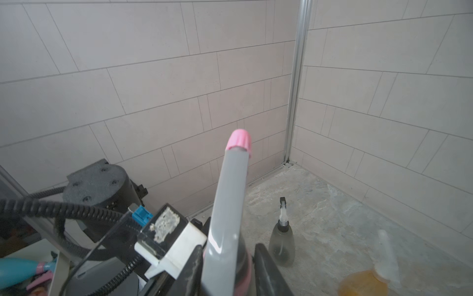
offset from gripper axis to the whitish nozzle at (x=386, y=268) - 0.308 m right / 0.238 m down
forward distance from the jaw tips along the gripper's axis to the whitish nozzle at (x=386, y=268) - 0.139 m
